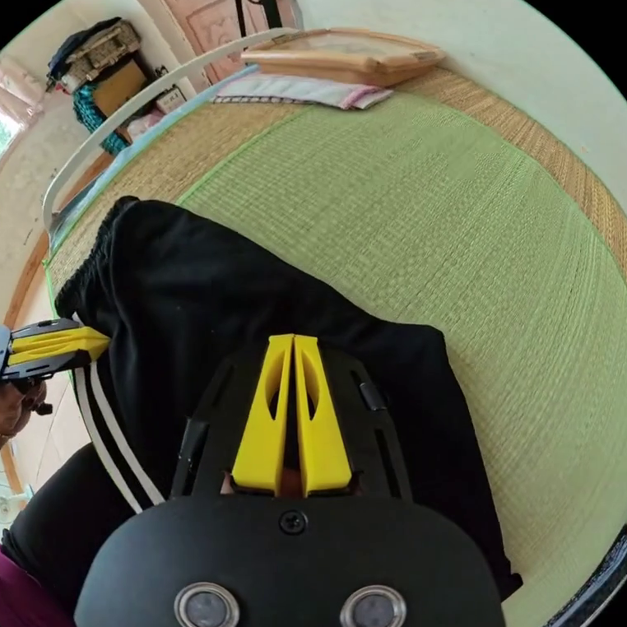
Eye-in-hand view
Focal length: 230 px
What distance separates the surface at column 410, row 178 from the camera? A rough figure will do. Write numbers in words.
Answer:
Twenty-eight centimetres
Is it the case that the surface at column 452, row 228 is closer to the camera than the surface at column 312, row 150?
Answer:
Yes
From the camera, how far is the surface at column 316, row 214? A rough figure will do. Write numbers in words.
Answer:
Twenty-seven centimetres
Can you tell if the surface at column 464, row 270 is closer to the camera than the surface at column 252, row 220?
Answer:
Yes
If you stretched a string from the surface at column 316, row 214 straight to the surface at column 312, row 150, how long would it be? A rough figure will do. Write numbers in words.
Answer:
Thirteen centimetres
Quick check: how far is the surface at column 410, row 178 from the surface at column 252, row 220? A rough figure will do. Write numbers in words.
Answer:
Twenty-two centimetres
